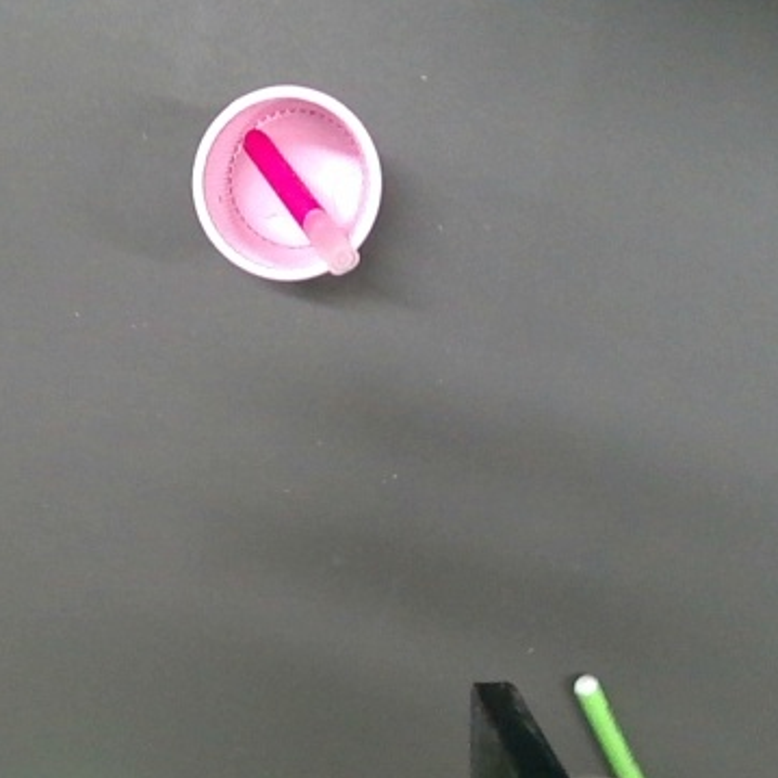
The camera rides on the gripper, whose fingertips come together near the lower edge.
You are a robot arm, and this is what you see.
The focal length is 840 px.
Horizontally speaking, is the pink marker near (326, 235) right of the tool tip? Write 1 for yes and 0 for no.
1
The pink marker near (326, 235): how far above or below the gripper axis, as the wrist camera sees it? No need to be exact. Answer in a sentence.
In tool coordinates, the vertical delta from the gripper's pointing axis to the pink marker near (326, 235) is 13 centimetres up.
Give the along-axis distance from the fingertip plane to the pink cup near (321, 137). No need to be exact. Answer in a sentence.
The approach-axis offset between the TCP and the pink cup near (321, 137) is 31 centimetres.
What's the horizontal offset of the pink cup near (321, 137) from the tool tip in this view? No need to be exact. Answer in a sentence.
The side-to-side move that centers the gripper on the pink cup near (321, 137) is 3 centimetres to the right.
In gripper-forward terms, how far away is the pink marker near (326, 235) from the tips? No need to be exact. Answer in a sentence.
The approach-axis offset between the TCP and the pink marker near (326, 235) is 25 centimetres.
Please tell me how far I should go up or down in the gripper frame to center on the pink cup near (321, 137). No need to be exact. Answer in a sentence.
According to the wrist camera, the pink cup near (321, 137) sits relative to the claw's center line at 19 centimetres up.
